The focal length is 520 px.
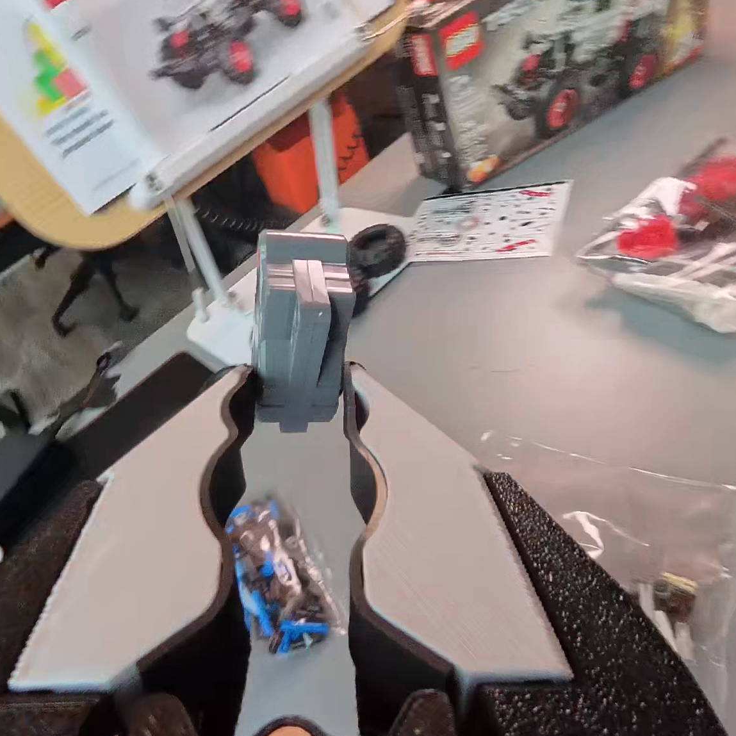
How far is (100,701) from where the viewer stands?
0.174 ft

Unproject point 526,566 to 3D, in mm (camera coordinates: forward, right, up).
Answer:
(78, 23, -30)

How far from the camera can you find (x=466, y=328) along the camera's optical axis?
1.293ft

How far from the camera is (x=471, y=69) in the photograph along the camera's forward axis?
46.7 cm

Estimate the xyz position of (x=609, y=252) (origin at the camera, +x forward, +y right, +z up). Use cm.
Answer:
(37.4, 15.7, 7.3)

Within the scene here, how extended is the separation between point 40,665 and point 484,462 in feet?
0.89

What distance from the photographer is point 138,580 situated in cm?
6.9

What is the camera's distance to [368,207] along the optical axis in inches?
22.85

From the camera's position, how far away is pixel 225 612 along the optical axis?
0.07 m

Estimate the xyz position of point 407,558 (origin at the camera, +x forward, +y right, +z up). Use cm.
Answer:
(7.7, 0.6, -3.0)

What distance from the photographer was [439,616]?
68mm

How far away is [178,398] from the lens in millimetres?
441

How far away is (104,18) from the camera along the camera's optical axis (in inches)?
12.74

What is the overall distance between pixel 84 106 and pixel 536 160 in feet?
1.28
